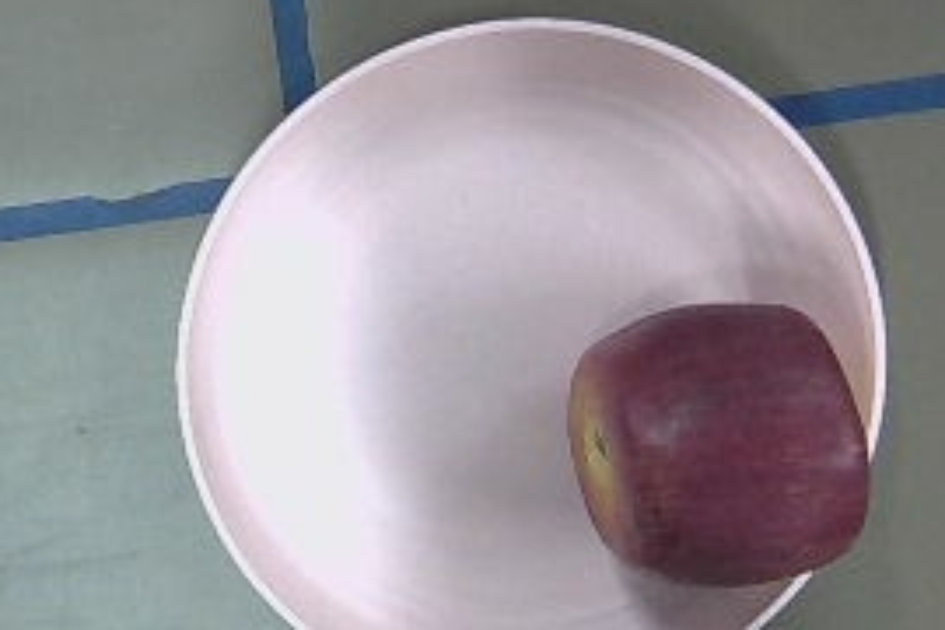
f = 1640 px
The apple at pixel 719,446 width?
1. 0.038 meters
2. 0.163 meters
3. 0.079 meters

3.

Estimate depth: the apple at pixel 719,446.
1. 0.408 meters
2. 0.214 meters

1.

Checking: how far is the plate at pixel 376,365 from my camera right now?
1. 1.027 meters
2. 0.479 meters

2.

